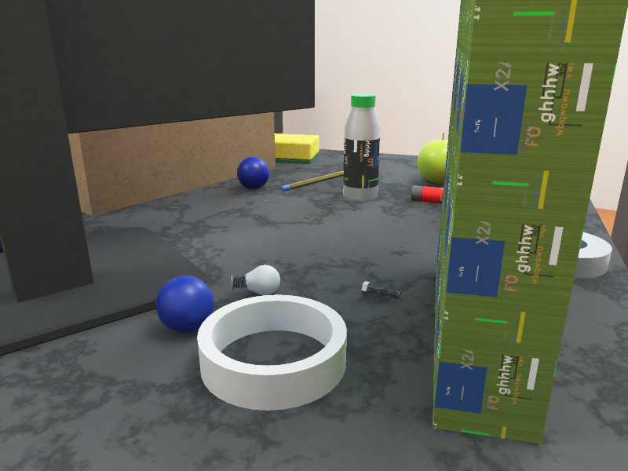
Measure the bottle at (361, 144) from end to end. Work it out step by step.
True size ≈ 12.8 cm
Opposite edges: (359, 199), (363, 93)
Size in pixels = √((363 - 359)² + (199 - 93)²) = 106 px
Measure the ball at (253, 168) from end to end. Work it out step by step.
True size ≈ 4.1 cm
Opposite edges: (253, 157), (253, 188)
Size in pixels = 188 - 157 = 31 px
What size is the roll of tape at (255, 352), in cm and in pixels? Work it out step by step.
True size ≈ 8.7 cm
Opposite edges: (198, 352), (345, 352)
Size in pixels = 345 - 198 = 147 px
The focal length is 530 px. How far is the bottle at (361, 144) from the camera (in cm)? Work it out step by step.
Distance = focal length × true size / size in pixels = 530 × 12.8 / 106 = 64.0 cm
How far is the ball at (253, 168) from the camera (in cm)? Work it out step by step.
Distance = focal length × true size / size in pixels = 530 × 4.1 / 31 = 70.1 cm
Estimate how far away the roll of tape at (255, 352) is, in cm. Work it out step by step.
Distance = focal length × true size / size in pixels = 530 × 8.7 / 147 = 31.4 cm
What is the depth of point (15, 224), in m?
0.378
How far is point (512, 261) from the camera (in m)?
0.241
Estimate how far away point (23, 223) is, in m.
0.381
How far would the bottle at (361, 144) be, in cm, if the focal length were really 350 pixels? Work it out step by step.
Distance = focal length × true size / size in pixels = 350 × 12.8 / 106 = 42.3 cm
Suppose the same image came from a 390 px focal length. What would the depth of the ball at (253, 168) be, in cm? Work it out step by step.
Distance = focal length × true size / size in pixels = 390 × 4.1 / 31 = 51.6 cm
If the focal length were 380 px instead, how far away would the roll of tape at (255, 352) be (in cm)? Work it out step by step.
Distance = focal length × true size / size in pixels = 380 × 8.7 / 147 = 22.5 cm
